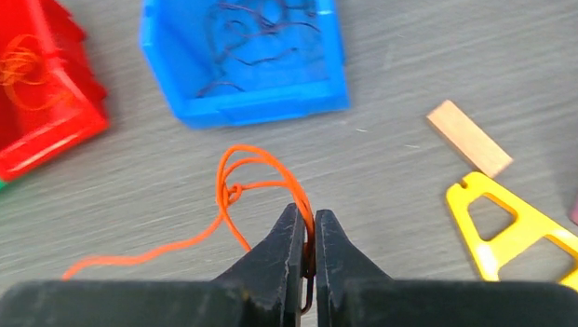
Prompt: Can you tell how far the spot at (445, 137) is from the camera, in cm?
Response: about 34.0 cm

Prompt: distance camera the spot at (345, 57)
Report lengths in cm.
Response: about 39.9 cm

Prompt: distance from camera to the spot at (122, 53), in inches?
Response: about 18.4 in

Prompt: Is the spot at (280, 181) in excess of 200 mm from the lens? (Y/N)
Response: Y

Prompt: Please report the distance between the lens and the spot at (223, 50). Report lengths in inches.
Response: about 16.9 in

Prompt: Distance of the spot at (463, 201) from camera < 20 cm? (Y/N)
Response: N

